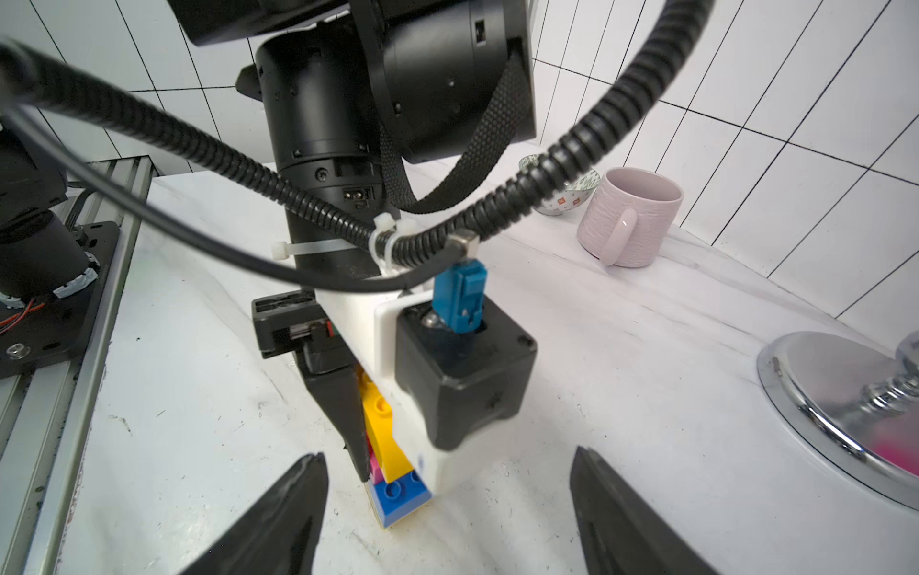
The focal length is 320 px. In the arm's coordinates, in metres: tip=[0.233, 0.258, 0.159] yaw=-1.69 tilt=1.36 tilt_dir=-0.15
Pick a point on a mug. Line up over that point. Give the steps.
Mug: at (636, 200)
Spot straight below the gripper: (448, 471)
Error right in the picture ≈ 0.215 m
Error up in the picture ≈ 0.294 m
Picture right, in the arm's axes = (cos(yaw), sin(yaw)) = (cos(-1.69), sin(-1.69)) = (-0.119, -0.993)
Picture up, in the arm's axes = (-sin(yaw), cos(yaw)) = (0.993, -0.119)
Move = error right × picture right + error up × picture up = 0.215 × (-0.119, -0.993) + 0.294 × (0.993, -0.119) = (0.266, -0.248) m
Goal = tip + move = (0.233, 0.258) + (0.266, -0.248) = (0.499, 0.010) m
Distance to move = √(0.266² + (-0.248)²) = 0.364 m
Already lined up (within 0.02 m)? 0.364 ≥ 0.02, so no
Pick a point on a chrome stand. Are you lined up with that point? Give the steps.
Chrome stand: at (821, 370)
Spot straight below the gripper: (448, 471)
Error right in the picture ≈ 0.355 m
Error up in the picture ≈ 0.144 m
Picture right, in the arm's axes = (cos(yaw), sin(yaw)) = (cos(-1.69), sin(-1.69)) = (-0.119, -0.993)
Picture up, in the arm's axes = (-sin(yaw), cos(yaw)) = (0.993, -0.119)
Move = error right × picture right + error up × picture up = 0.355 × (-0.119, -0.993) + 0.144 × (0.993, -0.119) = (0.101, -0.370) m
Goal = tip + move = (0.233, 0.258) + (0.101, -0.370) = (0.334, -0.112) m
Distance to move = √(0.101² + (-0.370)²) = 0.384 m
Lined up (within 0.02 m)? 0.384 ≥ 0.02, so no
